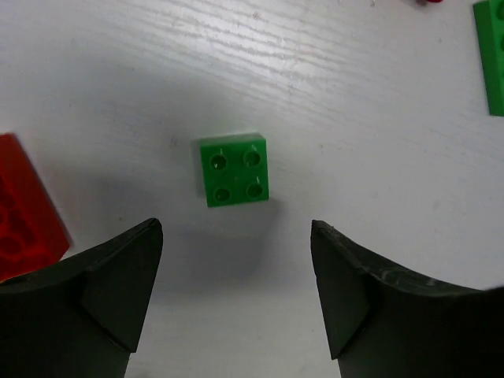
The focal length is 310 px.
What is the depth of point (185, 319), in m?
0.210
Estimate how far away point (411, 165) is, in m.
0.199
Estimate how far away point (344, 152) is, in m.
0.187
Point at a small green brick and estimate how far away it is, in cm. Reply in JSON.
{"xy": [233, 159], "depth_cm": 15.4}
